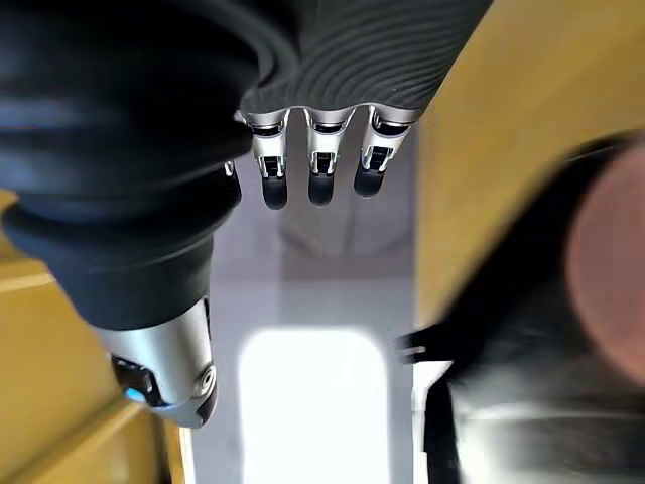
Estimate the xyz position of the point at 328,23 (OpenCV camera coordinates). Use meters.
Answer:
(0.004, -0.045, 0.061)

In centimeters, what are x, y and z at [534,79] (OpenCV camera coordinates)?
(14.6, -11.5, 20.4)

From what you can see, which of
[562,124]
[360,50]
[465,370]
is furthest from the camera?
[562,124]

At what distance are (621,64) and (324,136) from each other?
154 millimetres

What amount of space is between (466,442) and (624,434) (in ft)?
0.133

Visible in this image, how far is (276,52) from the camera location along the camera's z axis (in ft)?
0.192

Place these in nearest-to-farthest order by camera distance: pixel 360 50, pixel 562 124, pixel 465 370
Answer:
pixel 360 50 → pixel 465 370 → pixel 562 124

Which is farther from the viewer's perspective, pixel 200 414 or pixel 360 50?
pixel 200 414

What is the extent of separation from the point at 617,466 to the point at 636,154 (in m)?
0.088

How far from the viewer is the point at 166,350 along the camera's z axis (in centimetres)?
8.5

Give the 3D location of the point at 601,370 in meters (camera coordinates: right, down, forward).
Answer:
(0.084, 0.032, 0.090)

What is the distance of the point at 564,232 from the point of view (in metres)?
0.098

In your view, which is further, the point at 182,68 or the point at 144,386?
the point at 144,386

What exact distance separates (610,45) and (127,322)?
249 millimetres

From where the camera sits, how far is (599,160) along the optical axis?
9.5 cm

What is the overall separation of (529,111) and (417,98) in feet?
0.572

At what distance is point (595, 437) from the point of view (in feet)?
0.289

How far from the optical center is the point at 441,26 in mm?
65

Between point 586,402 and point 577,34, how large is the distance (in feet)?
0.660

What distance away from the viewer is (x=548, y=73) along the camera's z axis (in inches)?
7.66

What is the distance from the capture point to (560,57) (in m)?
0.187

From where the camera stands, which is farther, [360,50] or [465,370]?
[465,370]

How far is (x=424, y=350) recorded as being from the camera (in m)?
0.102
